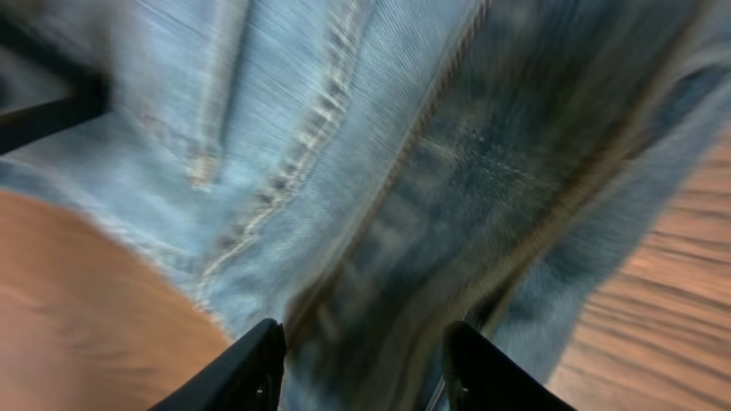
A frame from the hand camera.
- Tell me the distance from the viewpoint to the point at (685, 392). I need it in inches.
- I'd estimate 4.9 inches.
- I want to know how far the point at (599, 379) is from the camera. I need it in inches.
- Its depth is about 5.3 inches.
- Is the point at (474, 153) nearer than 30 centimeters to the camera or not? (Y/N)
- Y
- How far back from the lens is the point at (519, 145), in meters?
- I'd estimate 0.128 meters.
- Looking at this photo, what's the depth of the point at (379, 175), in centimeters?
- Roughly 15.1 centimeters.
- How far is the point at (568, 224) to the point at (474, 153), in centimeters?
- roughly 4.0 centimeters
